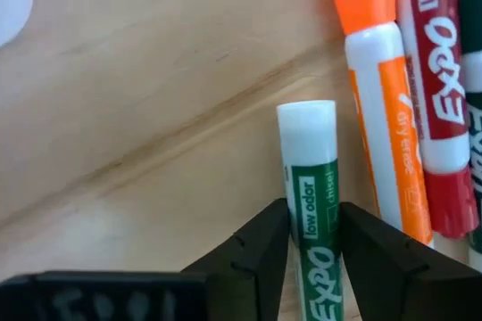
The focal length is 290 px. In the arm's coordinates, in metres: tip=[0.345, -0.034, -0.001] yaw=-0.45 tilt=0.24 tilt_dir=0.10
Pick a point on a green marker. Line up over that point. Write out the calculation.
Green marker: at (312, 214)
Spot straight below the gripper: (309, 213)
Error right in the image ≈ -0.004 m
Error up in the image ≈ 0.007 m
Image right, in the arm's axes = (cos(yaw), sin(yaw)) = (cos(-0.45), sin(-0.45)) = (0.900, -0.435)
Image up, in the arm's axes = (-sin(yaw), cos(yaw)) = (0.435, 0.900)
Move = error right · image right + error up · image up = -0.004 · (0.900, -0.435) + 0.007 · (0.435, 0.900) = (-0.001, 0.008) m
Goal = tip + move = (0.345, -0.034) + (-0.001, 0.008) = (0.344, -0.026) m
Distance to move = √((-0.001)² + 0.008²) = 0.008 m
Lined up before the move (within 0.02 m)? 0.008 < 0.02, so yes
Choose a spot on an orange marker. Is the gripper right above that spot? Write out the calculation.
Orange marker: at (386, 134)
Spot straight below the gripper: (309, 213)
Error right in the image ≈ 0.017 m
Error up in the image ≈ 0.032 m
Image right, in the arm's axes = (cos(yaw), sin(yaw)) = (cos(-0.45), sin(-0.45)) = (0.900, -0.435)
Image up, in the arm's axes = (-sin(yaw), cos(yaw)) = (0.435, 0.900)
Move = error right · image right + error up · image up = 0.017 · (0.900, -0.435) + 0.032 · (0.435, 0.900) = (0.029, 0.021) m
Goal = tip + move = (0.345, -0.034) + (0.029, 0.021) = (0.374, -0.013) m
Distance to move = √(0.029² + 0.021²) = 0.036 m
Lined up (within 0.02 m)? 0.036 ≥ 0.02, so no
